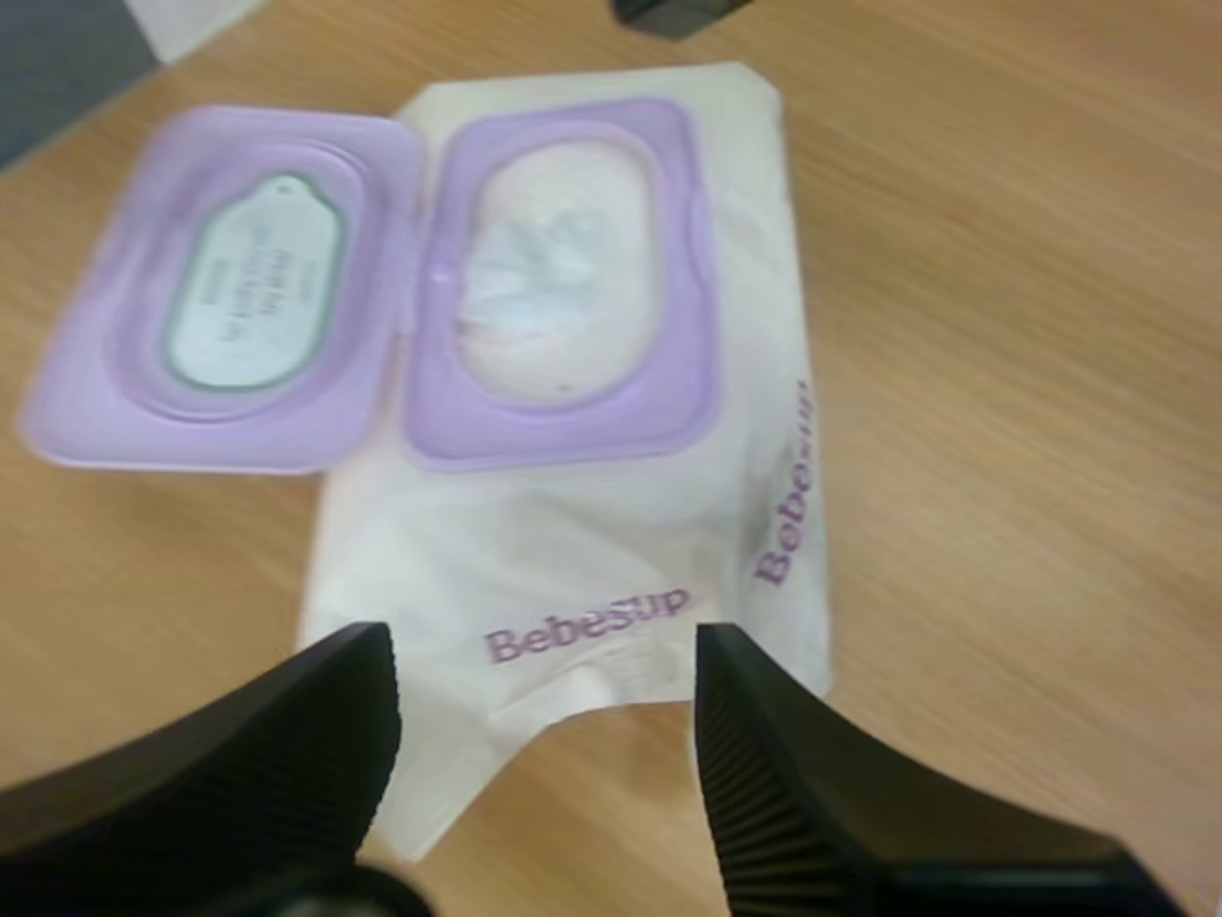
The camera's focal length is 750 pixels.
Query: Which side edge of the image does the purple lid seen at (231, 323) fail to be nearer to than the crinkly white wipes pack, right or left?
Result: right
Query: To keep a tool well away from the crinkly white wipes pack, on which side of the purple lid should it wait, left or right in the image?
Result: left
